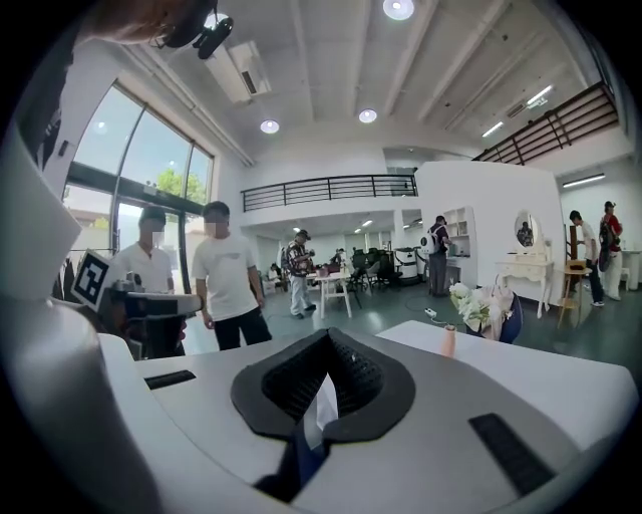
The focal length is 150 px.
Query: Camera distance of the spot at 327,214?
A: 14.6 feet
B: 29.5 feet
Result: A
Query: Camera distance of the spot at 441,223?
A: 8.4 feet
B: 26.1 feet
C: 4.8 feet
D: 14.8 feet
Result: A
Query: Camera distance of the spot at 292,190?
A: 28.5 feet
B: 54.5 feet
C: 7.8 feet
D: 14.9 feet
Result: D
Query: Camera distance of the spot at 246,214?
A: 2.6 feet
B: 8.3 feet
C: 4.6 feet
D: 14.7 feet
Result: D
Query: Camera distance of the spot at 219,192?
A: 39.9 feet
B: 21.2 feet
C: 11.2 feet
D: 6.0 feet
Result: C
